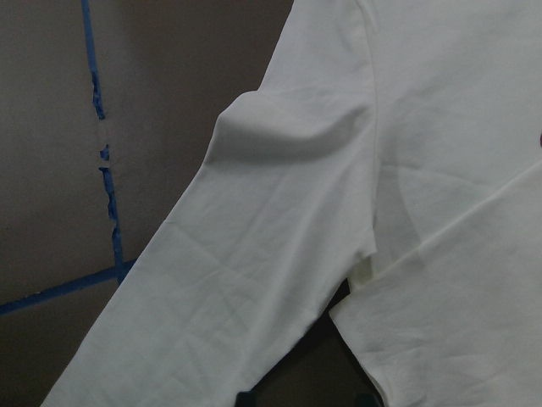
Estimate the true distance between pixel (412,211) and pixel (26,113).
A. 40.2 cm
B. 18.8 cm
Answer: A
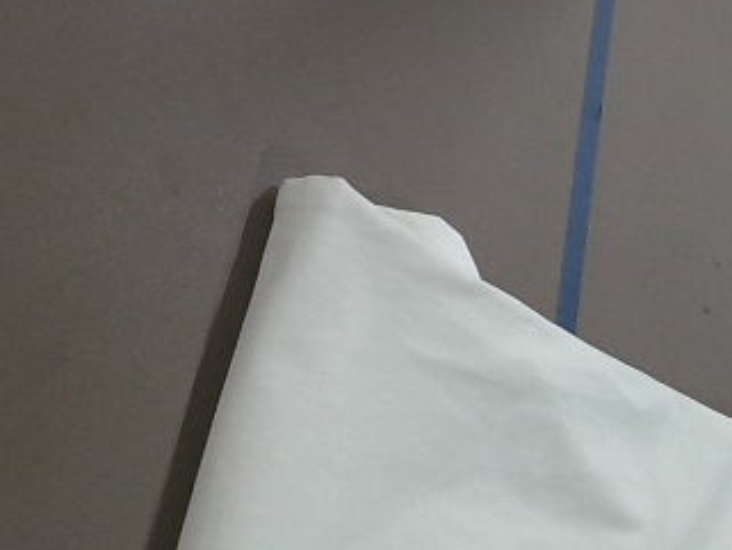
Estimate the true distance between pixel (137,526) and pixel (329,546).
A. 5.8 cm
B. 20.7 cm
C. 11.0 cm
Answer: A
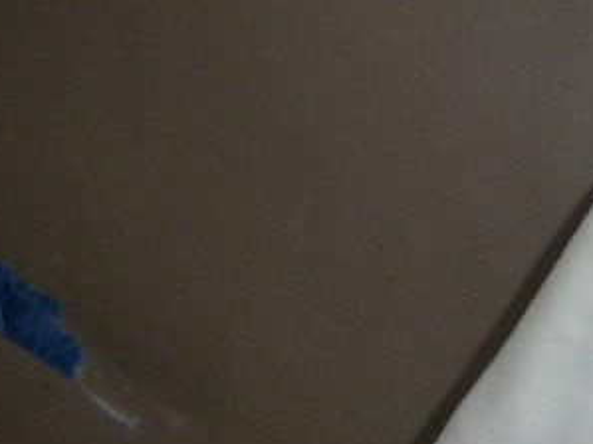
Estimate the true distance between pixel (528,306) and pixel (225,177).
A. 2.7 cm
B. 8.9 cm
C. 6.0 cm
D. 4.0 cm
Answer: C
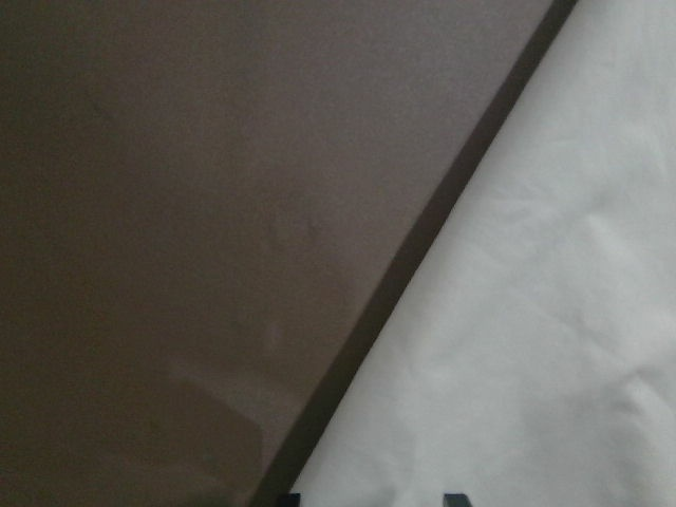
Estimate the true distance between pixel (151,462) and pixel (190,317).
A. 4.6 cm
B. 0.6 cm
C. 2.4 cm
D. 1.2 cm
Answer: A
